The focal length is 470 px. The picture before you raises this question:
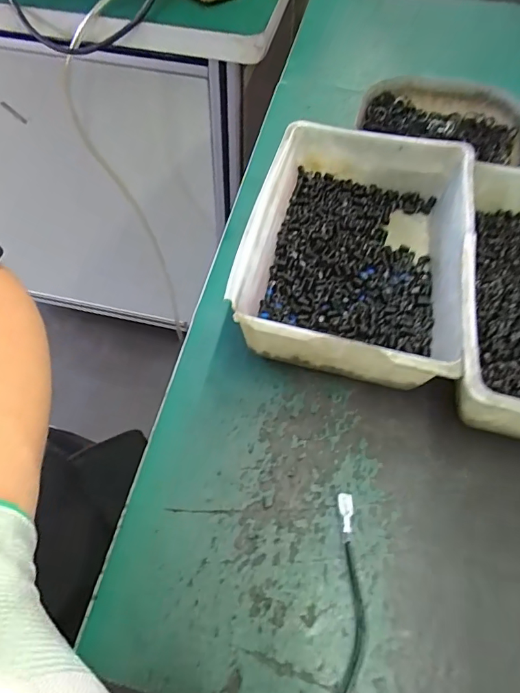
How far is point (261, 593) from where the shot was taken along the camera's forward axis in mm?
232

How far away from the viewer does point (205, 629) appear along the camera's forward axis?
0.735 ft

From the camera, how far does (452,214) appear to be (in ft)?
1.065

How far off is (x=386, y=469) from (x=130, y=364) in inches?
41.57

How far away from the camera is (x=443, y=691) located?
21.2 centimetres

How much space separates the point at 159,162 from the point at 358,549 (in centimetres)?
63.5

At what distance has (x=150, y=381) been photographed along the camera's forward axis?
48.90 inches

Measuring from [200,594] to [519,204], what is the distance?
1.082 ft

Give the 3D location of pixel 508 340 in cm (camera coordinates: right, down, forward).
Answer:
(15.2, -0.4, 28.5)

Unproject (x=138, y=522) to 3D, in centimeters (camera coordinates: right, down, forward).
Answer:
(-6.5, 9.5, 25.0)

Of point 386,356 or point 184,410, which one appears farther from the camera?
point 184,410

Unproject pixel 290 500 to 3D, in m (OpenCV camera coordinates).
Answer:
(0.017, 0.085, 0.256)

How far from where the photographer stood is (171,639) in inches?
8.73

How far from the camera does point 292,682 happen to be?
212 mm

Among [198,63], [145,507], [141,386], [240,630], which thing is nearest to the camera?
[240,630]

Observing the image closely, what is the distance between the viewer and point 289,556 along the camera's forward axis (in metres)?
0.241

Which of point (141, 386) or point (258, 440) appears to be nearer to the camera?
point (258, 440)

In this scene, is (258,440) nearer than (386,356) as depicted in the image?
No

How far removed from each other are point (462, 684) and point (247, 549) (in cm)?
11.5

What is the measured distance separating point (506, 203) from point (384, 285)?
0.111 m

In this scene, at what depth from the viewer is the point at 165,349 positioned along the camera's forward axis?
1216 millimetres

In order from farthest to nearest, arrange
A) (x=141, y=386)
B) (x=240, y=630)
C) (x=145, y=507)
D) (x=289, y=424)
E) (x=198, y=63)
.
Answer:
(x=141, y=386), (x=198, y=63), (x=289, y=424), (x=145, y=507), (x=240, y=630)

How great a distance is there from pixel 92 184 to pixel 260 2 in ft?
1.221
